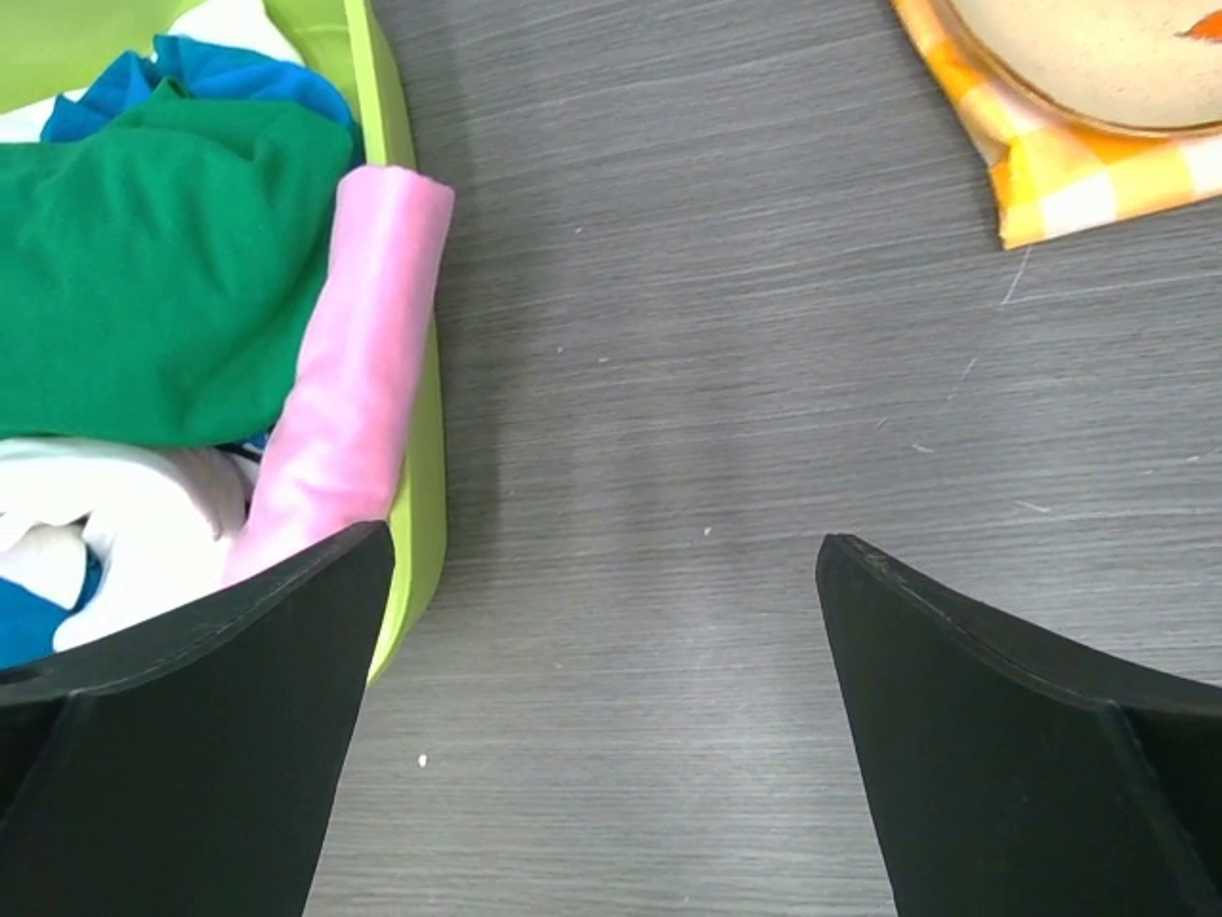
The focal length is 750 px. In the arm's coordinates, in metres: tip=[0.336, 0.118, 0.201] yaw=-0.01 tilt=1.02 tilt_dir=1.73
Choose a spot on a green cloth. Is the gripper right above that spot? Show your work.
Green cloth: at (163, 243)
Where the gripper would land: (717, 549)
Offset right in the image: about -0.174 m
Offset up in the image: about 0.103 m
Image right, in the arm's axes = (cos(yaw), sin(yaw)) = (cos(-0.01), sin(-0.01)) = (1.000, -0.010)
Image up, in the arm's axes = (-sin(yaw), cos(yaw)) = (0.010, 1.000)
Move = offset right * image right + offset up * image up = -0.174 * (1.000, -0.010) + 0.103 * (0.010, 1.000) = (-0.173, 0.105) m
Target = tip + move = (0.336, 0.118) + (-0.173, 0.105) = (0.163, 0.223) m
Distance to move = sqrt((-0.173)^2 + 0.105^2) = 0.202 m
Lined up (within 0.02 m)? 0.202 >= 0.02, so no
